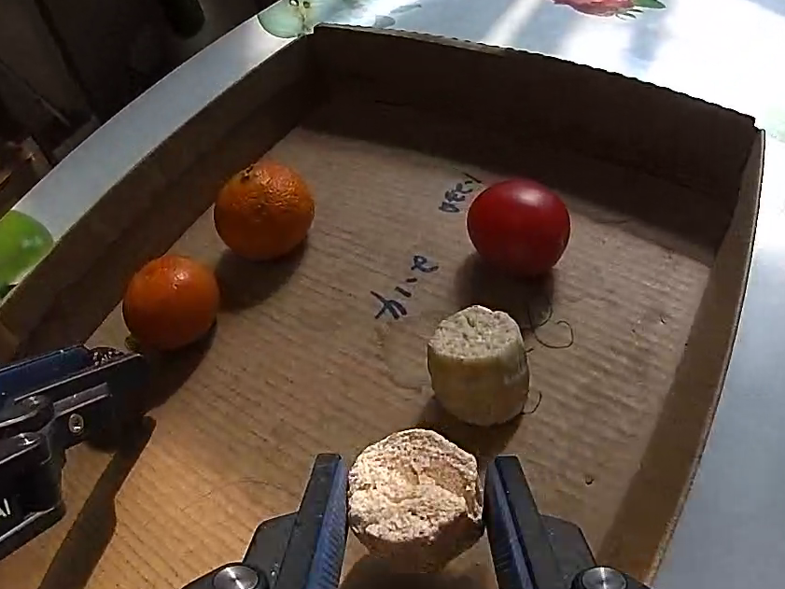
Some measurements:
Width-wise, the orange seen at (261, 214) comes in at 0.035 m.
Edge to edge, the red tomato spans 0.031 m.
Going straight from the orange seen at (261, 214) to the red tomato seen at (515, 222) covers 0.083 m.
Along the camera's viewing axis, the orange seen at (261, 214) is 0.184 m out.
